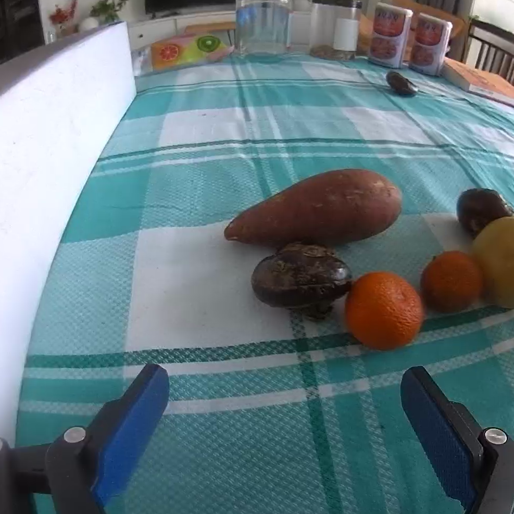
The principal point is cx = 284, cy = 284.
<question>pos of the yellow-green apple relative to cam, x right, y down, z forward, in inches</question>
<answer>(4.5, -0.4, 5.0)</answer>
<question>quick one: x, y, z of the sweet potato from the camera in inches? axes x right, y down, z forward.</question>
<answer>(0.7, -1.2, 5.9)</answer>
